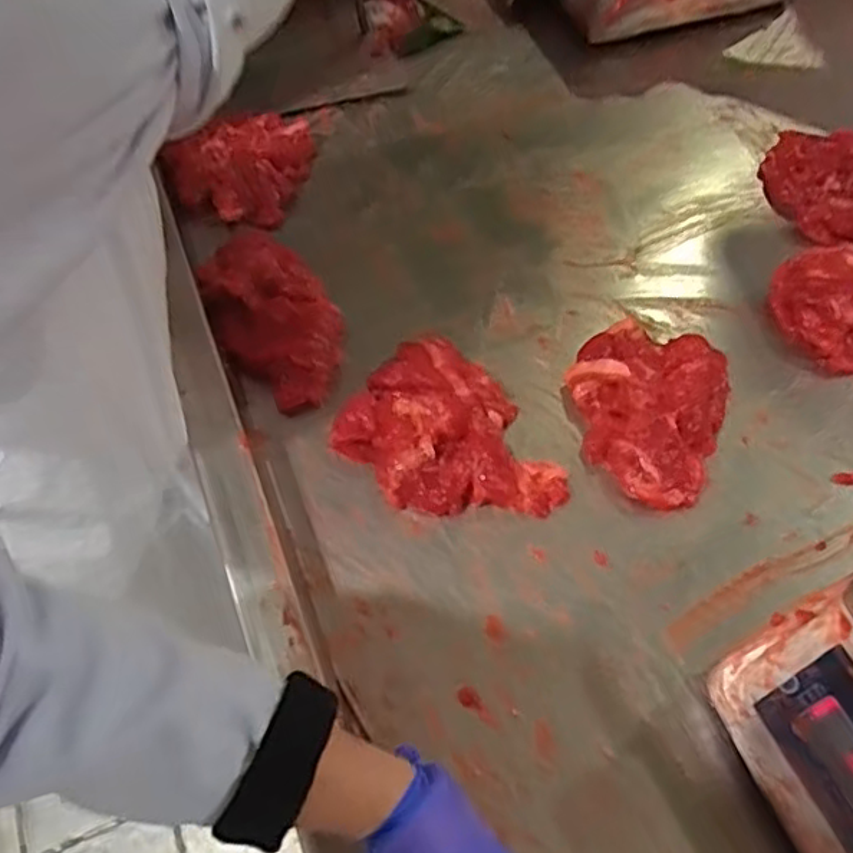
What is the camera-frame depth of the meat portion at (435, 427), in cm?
63.2
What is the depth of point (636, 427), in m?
0.648
